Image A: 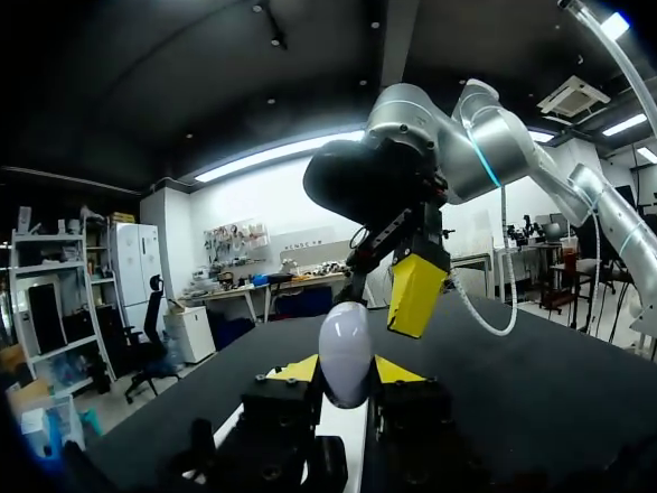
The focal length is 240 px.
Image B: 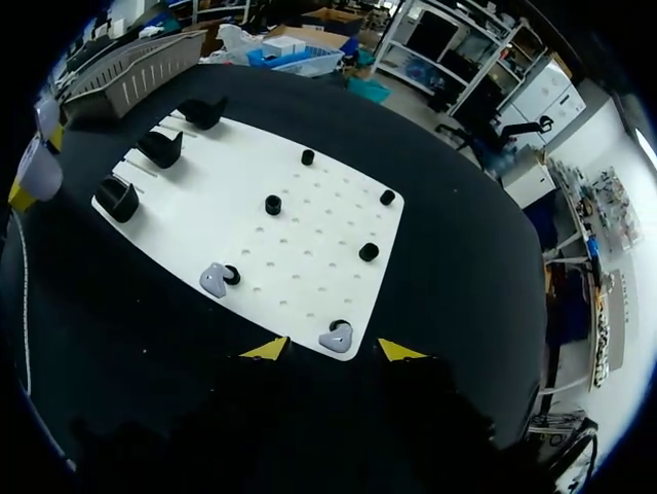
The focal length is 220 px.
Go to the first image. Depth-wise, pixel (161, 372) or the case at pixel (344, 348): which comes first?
case at pixel (344, 348)
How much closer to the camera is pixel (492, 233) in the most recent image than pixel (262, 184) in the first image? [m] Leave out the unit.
3.19
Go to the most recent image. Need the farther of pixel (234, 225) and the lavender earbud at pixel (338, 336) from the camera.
pixel (234, 225)
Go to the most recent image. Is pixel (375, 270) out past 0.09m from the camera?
Yep
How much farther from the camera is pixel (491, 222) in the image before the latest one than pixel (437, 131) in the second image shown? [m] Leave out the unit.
0.94
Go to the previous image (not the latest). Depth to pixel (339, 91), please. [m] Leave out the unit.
2.82
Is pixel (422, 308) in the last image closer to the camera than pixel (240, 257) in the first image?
Yep
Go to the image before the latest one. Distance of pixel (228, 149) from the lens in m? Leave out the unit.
3.10
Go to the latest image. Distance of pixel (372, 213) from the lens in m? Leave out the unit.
0.18
